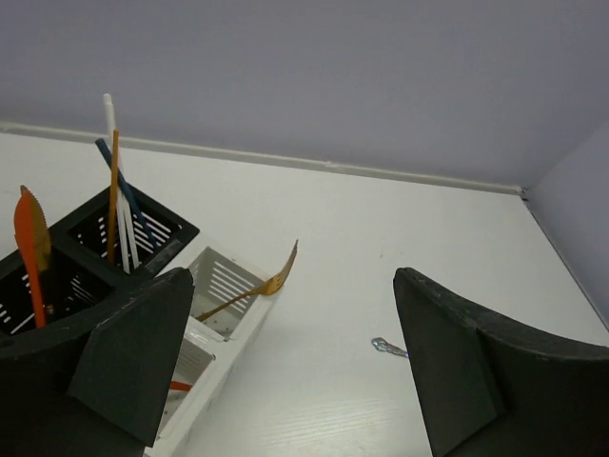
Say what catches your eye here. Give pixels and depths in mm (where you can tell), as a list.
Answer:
- white stick [111,143]: 359 mm
- white caddy [224,309]
- black caddy [90,252]: 341 mm
- orange knife [29,243]: 312 mm
- gold fork [259,285]: 390 mm

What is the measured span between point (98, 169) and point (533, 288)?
790 millimetres

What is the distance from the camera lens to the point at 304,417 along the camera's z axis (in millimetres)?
438

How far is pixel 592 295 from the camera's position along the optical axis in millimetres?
788

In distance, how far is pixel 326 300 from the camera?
54.8 centimetres

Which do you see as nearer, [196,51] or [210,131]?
[196,51]

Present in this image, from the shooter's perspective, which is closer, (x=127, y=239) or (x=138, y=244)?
(x=127, y=239)

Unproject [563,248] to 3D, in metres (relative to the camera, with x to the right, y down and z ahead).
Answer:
(0.597, 0.033, 0.857)

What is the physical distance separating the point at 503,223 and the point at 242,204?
1.885 feet

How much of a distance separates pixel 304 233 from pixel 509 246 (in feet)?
1.478

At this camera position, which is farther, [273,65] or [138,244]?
[273,65]

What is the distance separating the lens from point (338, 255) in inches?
23.88

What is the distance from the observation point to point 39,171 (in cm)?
52.4

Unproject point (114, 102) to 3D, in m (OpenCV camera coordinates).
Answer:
(-0.305, -0.208, 0.584)

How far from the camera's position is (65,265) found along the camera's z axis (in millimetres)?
346

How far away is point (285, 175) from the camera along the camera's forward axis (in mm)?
684

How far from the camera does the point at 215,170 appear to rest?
0.635m

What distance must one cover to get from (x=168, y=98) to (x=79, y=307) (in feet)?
1.160
